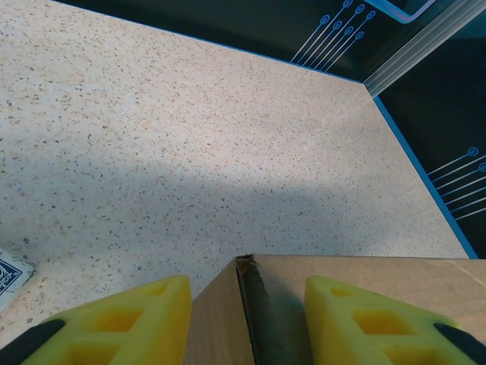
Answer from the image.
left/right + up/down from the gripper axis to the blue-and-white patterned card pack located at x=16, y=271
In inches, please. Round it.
Shift 5 inches to the left and 2 inches down.
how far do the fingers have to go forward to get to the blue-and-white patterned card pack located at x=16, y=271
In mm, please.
Approximately 62 millimetres.
